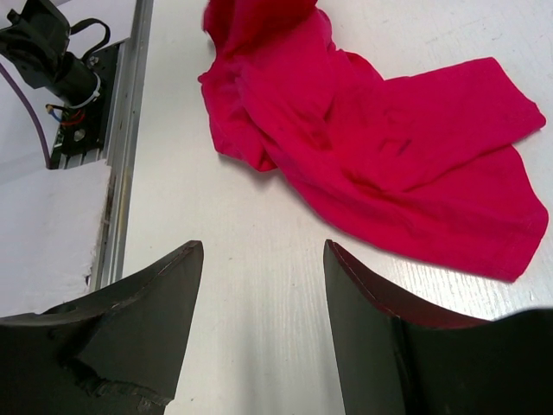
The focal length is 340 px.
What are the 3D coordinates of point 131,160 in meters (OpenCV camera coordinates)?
(-0.193, -0.070, 0.449)

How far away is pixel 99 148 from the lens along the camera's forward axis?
1.563 feet

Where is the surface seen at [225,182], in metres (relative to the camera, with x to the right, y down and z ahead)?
(-0.057, -0.034, 0.383)

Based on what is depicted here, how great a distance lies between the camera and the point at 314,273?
0.31m

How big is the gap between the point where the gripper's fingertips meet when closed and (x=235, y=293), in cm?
19.3

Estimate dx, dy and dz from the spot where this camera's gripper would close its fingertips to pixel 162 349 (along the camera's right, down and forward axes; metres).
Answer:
(-0.028, 0.024, -0.050)

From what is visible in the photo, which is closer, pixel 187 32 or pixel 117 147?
pixel 117 147

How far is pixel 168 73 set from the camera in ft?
1.62

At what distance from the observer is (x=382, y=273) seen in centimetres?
29.3

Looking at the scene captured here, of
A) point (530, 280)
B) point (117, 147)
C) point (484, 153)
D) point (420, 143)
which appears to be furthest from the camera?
point (117, 147)

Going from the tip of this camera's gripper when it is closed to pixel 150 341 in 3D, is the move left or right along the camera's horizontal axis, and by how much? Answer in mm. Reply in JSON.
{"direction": "left", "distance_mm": 27}

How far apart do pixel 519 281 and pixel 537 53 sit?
228 mm

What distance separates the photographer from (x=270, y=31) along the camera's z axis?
1.248 ft

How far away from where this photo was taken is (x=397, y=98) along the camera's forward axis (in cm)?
34.0

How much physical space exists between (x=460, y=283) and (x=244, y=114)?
256mm

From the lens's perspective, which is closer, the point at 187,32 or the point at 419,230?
the point at 419,230

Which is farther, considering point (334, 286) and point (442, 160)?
point (442, 160)

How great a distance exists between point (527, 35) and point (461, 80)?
87mm

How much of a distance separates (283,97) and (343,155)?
3.15 inches

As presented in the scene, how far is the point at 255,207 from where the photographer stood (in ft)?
1.18

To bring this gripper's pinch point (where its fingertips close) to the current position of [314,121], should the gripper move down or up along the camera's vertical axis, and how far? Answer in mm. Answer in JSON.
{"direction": "up", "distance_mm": 103}

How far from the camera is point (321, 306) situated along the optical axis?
299mm

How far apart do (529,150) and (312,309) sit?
0.24 metres

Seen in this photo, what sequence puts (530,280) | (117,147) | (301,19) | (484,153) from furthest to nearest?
1. (117,147)
2. (301,19)
3. (484,153)
4. (530,280)

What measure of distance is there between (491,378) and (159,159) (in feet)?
1.44

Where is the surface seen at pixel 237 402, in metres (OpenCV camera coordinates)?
(-0.034, 0.164, 0.290)

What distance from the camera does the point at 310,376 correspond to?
0.918ft
